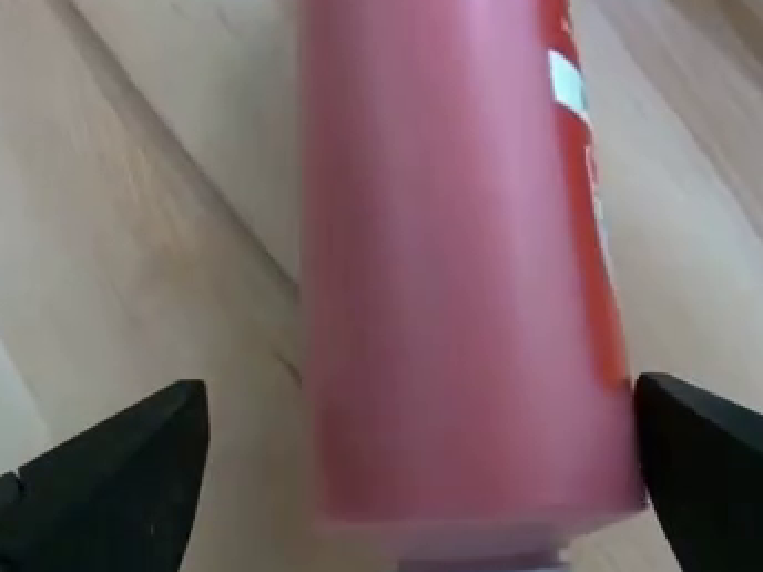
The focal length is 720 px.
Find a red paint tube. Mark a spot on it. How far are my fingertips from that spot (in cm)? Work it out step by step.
Where the fingertips would meet: at (442, 421), depth ≈ 10.9 cm
Red paint tube: at (455, 211), depth ≈ 9.9 cm
Ahead = object depth - fingertip depth = 9.9 - 10.9 = -1.0 cm
Right of the fingertips ≈ 0.1 cm
Down from the fingertips ≈ -3.1 cm
Straight-line distance = sqrt(ahead^2 + right^2 + down^2) = sqrt((-1.0)^2 + 0.1^2 + (-3.1)^2) = 3.3 cm
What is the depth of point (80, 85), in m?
0.16
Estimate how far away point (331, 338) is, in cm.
10.2
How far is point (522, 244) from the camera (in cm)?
9.8
